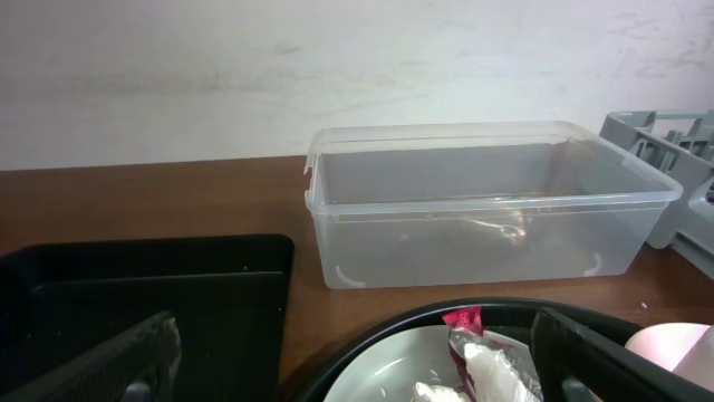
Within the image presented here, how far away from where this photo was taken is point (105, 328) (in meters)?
0.30

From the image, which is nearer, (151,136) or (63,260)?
(63,260)

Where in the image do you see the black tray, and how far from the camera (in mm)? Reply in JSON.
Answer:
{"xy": [134, 290], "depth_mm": 342}

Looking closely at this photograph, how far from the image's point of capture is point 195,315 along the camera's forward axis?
12.36 inches

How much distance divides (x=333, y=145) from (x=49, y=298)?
0.32 metres

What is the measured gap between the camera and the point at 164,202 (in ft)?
1.62

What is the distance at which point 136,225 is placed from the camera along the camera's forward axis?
0.45 metres

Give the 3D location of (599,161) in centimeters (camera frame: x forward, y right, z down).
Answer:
(38.8, 26.1, -4.5)

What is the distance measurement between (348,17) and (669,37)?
518 millimetres

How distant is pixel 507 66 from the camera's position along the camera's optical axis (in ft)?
1.91

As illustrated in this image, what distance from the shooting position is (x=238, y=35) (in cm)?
53.4

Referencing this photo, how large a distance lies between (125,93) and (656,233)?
0.73 metres

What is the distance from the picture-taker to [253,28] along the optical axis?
53.2cm

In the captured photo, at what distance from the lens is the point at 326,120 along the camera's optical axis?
0.61 meters

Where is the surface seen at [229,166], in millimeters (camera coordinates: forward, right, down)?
(588, -209, -59)

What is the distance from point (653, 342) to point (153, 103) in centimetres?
66.4

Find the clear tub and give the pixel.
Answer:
(480, 202)

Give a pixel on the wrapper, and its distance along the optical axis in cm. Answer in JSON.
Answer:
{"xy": [466, 326], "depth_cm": 25.1}

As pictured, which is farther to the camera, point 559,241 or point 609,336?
point 559,241

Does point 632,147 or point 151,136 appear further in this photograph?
point 151,136
